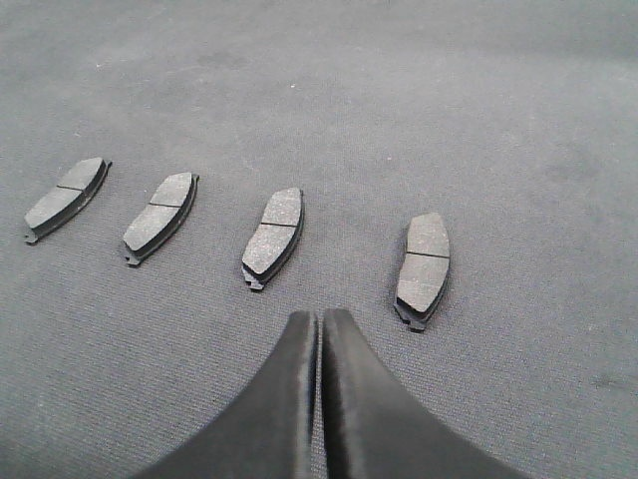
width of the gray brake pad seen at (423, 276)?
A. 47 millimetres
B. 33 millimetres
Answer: B
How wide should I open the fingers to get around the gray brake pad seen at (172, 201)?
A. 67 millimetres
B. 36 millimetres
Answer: B
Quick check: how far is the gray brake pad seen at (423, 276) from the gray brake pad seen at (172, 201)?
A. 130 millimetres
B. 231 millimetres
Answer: B
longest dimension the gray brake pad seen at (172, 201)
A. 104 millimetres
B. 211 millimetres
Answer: A
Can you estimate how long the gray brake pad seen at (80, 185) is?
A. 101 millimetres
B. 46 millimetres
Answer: A
